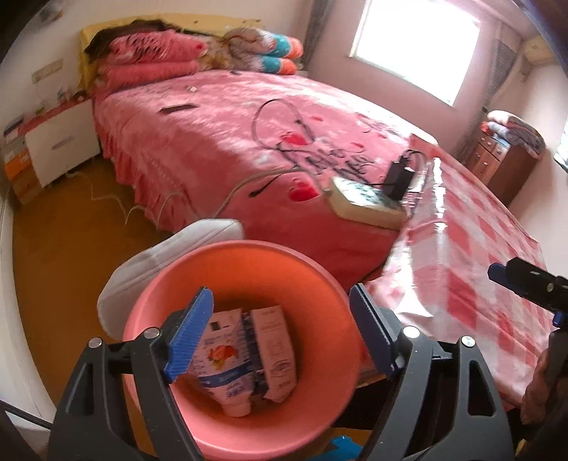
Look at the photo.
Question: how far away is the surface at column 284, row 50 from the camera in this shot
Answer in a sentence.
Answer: Relative to the camera, the surface at column 284, row 50 sits at a depth of 1.396 m.

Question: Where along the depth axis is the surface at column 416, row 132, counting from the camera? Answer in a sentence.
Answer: The distance from the camera to the surface at column 416, row 132 comes out to 1.143 m.

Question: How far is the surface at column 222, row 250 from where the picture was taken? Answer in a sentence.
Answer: Looking through the camera, the surface at column 222, row 250 is about 0.218 m away.

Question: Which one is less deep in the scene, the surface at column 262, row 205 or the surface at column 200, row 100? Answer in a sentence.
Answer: Of the surface at column 262, row 205 and the surface at column 200, row 100, the camera is closer to the surface at column 262, row 205.

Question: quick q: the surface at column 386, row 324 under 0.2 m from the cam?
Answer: Yes.

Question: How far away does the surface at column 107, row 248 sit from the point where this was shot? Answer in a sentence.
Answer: The surface at column 107, row 248 has a depth from the camera of 0.609 m.

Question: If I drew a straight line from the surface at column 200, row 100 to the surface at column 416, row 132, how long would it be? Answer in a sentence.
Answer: Measured in 3D, the distance from the surface at column 200, row 100 to the surface at column 416, row 132 is 1.311 m.

